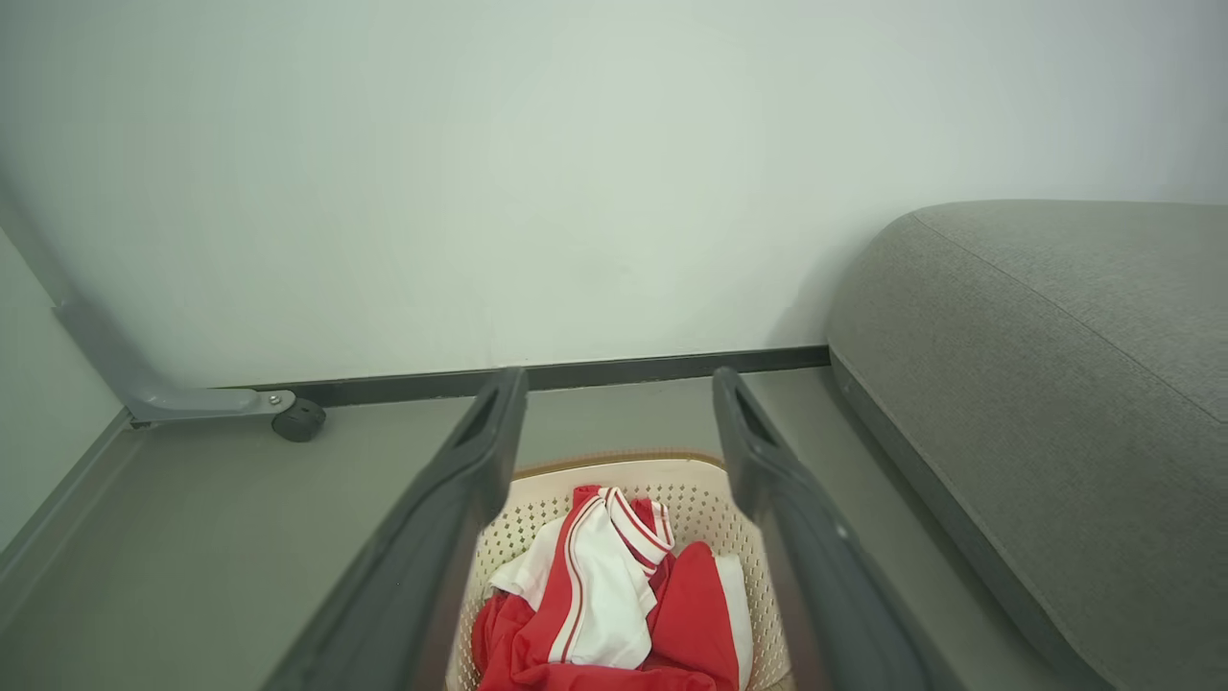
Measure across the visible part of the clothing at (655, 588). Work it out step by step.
Physical size ≈ 23.8 cm
Edge pixels: (495, 588), (743, 588)
Size in the image = 743 - 495 = 248 px
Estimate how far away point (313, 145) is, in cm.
48.0
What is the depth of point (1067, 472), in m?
0.39
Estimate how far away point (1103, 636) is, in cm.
36.2
